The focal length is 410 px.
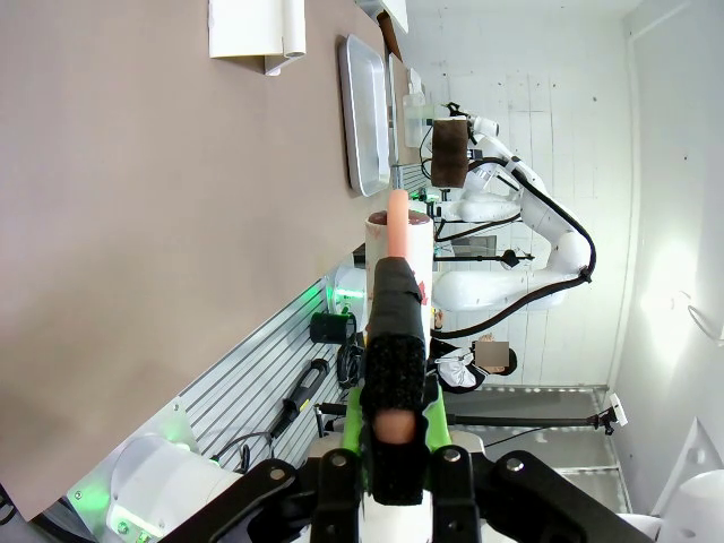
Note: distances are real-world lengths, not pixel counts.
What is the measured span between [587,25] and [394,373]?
13.806 feet

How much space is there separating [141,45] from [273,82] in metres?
0.26

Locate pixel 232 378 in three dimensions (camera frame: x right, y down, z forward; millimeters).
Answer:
(-225, 175, 677)

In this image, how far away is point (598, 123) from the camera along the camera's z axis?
3.22 m

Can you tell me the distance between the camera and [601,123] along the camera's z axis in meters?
3.21

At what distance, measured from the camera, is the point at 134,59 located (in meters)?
0.29

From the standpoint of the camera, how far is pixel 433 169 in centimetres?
92.9

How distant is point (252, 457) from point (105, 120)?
2.181 feet

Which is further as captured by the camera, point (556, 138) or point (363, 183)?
point (556, 138)

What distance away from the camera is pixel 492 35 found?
10.656 feet

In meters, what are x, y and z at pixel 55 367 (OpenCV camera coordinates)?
(-0.224, 0.065, 0.237)

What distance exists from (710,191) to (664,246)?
855 millimetres

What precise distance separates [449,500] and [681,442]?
327.1 cm

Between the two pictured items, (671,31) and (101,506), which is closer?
(101,506)

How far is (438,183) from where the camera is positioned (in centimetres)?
93.6

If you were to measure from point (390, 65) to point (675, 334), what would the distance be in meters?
2.78

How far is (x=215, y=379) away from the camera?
628mm

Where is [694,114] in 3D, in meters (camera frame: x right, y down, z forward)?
(2.284, -1.120, 1.994)

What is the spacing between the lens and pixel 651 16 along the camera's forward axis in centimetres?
222.2

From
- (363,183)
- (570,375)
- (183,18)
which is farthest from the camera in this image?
(570,375)

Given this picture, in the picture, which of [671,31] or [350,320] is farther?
[671,31]

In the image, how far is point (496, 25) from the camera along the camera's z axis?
10.482 feet

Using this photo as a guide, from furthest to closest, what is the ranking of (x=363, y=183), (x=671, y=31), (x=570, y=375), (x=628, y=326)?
(x=570, y=375)
(x=628, y=326)
(x=671, y=31)
(x=363, y=183)
